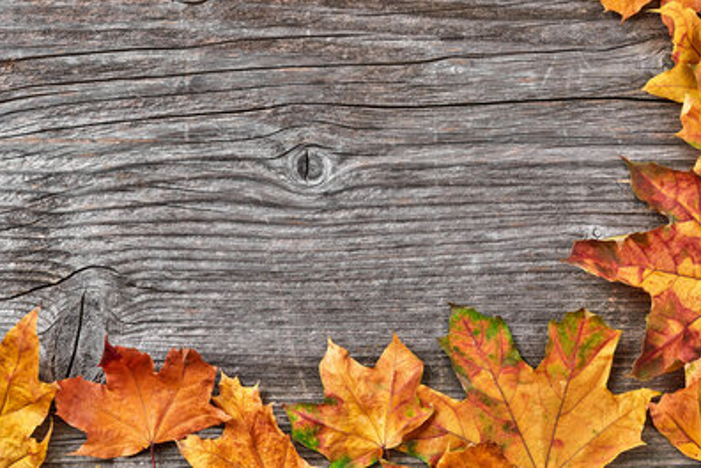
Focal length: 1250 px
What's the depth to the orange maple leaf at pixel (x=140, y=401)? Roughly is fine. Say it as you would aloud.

Six hundred eighty-nine millimetres.

